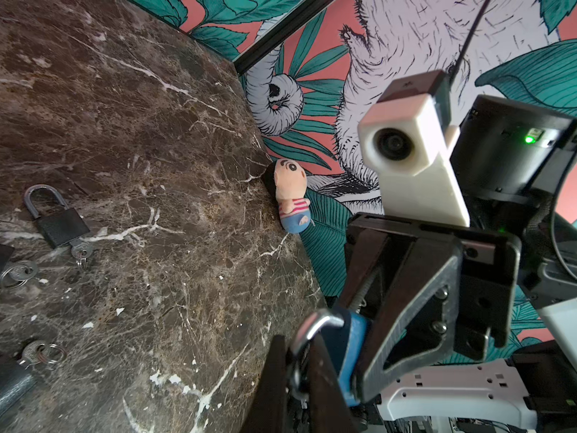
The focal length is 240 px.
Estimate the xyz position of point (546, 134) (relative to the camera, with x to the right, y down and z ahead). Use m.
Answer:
(0.168, -0.050, 0.150)

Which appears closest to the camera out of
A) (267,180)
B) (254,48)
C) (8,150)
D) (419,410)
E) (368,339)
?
(368,339)

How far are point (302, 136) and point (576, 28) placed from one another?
1.941ft

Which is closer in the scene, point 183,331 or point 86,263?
point 86,263

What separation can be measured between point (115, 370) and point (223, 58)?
665 millimetres

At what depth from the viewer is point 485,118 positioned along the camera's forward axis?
0.548ft

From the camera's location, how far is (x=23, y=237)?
0.750ft

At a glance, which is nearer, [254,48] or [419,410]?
[419,410]

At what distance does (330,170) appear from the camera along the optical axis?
27.18 inches

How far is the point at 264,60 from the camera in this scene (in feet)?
2.36

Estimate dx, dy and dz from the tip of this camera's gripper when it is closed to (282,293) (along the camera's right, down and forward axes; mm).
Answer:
(-15, 106, 430)

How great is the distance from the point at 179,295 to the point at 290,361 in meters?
0.29

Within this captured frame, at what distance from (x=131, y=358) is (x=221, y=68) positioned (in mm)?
605

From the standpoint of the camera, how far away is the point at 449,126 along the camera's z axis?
128mm

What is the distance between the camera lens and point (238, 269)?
17.36 inches

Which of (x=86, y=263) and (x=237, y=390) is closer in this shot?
(x=86, y=263)

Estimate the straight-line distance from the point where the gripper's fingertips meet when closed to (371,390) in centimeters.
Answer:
4.2

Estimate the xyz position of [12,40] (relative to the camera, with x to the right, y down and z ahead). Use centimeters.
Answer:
(-29.6, -17.7, 26.5)

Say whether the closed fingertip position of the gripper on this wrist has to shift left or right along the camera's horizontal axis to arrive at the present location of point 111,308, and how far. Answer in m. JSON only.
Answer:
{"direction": "left", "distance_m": 0.189}

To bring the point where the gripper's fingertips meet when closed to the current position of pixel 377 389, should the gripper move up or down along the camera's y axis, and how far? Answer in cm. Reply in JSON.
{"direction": "down", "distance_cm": 2.4}

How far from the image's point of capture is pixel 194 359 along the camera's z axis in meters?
0.32

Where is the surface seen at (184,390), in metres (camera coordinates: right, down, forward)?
(-0.123, 0.194, 0.302)

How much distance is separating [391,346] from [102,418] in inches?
10.89

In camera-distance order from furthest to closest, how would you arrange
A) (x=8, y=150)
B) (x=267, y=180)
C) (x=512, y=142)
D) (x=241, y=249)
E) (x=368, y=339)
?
(x=267, y=180) → (x=241, y=249) → (x=8, y=150) → (x=512, y=142) → (x=368, y=339)

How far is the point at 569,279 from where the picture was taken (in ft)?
0.58

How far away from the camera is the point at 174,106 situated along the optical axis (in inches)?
17.22

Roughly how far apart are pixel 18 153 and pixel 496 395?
2.013ft
